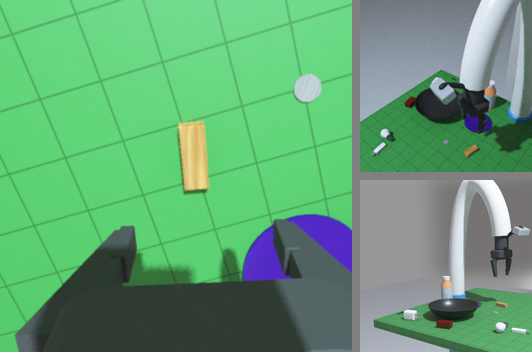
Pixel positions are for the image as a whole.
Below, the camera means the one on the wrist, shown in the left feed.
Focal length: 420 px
Q: Relative to where the hand is now, is the coin @ [307, 88] left or right? Answer in a sentence.
A: From the hand's current position, the coin @ [307, 88] is to the right.
Q: The gripper needs to line up with the block @ [193, 155]; what side-to-side move does that take? Answer in a sentence.
A: The lateral shift required before the jaws line up with the block @ [193, 155] is 0.5 cm left.
Q: Which one, up or down in the camera frame, makes the tool point straight at the coin @ [307, 88]? Answer in a sentence.
A: In the camera picture, the vertical way to aim at the coin @ [307, 88] is up.
Q: From the camera, how far is the block @ [193, 155]? Answer in a sentence.
A: The distance between the lens and the block @ [193, 155] is 29.0 cm.
